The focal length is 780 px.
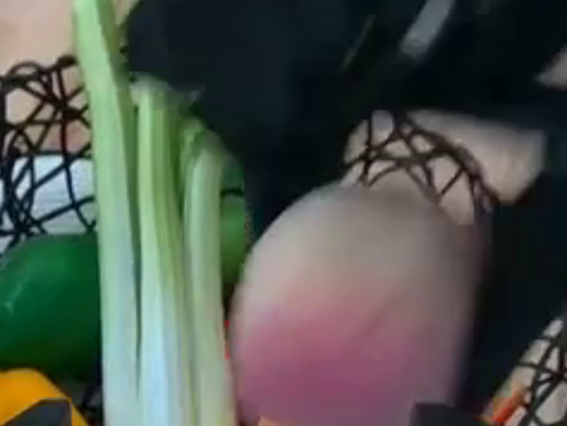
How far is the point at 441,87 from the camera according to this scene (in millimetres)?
183

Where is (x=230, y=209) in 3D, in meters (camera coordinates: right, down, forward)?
(-0.026, -0.001, 0.367)

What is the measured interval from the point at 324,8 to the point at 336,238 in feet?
0.187

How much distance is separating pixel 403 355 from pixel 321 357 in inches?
0.67

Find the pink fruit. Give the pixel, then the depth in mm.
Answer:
(352, 309), 165 mm

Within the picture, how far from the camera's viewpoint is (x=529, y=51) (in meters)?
0.180

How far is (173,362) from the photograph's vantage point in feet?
1.019

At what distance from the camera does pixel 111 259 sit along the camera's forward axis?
12.68 inches

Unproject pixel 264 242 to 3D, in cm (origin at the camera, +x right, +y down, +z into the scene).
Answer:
(-0.5, 0.7, 18.1)

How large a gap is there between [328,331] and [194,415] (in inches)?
6.39

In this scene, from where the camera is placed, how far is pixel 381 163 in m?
0.435

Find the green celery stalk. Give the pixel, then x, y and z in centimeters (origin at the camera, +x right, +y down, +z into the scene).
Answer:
[156,341], at (-5.2, 5.3, 31.2)

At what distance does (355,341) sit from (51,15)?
43.4 centimetres

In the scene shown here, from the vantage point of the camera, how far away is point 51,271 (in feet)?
1.083

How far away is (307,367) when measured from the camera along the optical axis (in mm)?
166

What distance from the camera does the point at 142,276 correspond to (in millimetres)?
322
